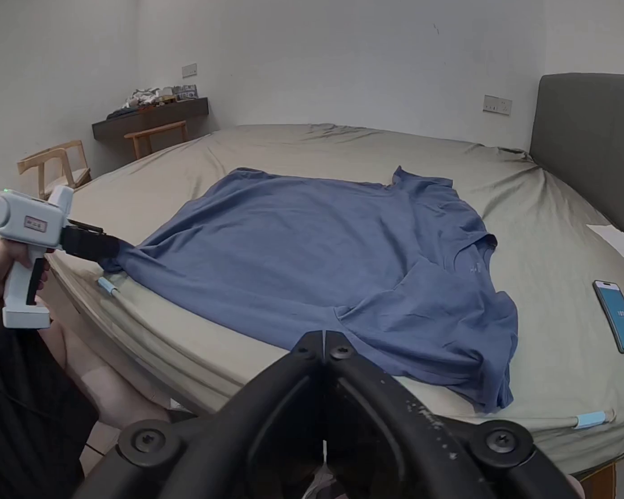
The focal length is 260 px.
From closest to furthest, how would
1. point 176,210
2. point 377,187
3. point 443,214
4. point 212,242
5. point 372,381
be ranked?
point 372,381, point 212,242, point 443,214, point 176,210, point 377,187

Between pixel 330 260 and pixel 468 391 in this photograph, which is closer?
pixel 468 391

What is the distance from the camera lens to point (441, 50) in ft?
3.206

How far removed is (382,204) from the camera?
0.530 metres

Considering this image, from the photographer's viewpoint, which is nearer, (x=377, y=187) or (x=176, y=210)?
(x=176, y=210)

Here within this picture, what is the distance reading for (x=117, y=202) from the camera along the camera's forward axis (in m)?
0.627

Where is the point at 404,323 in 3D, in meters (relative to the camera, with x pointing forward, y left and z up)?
(0.267, -0.102, -0.085)

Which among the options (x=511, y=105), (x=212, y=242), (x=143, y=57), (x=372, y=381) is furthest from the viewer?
(x=143, y=57)

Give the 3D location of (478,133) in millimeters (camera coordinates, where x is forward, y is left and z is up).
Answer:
(1160, -962, 655)

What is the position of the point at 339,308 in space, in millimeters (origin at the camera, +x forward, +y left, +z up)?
(308, -33, -73)

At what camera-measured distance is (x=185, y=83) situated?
163.9 centimetres

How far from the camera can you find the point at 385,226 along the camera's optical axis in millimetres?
459

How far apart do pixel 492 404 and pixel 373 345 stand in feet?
0.459

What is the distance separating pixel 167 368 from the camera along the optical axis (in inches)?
11.66

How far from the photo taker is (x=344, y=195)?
1.888 feet

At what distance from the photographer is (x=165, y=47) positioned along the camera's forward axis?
1.491 metres

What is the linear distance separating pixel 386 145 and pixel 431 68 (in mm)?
631

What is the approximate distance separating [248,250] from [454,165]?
0.794 meters

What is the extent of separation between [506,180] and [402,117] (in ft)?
2.688

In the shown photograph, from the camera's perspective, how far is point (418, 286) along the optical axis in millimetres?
307

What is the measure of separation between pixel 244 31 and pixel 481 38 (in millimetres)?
1510

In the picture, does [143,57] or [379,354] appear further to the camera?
[143,57]

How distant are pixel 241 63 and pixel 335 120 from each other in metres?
0.810
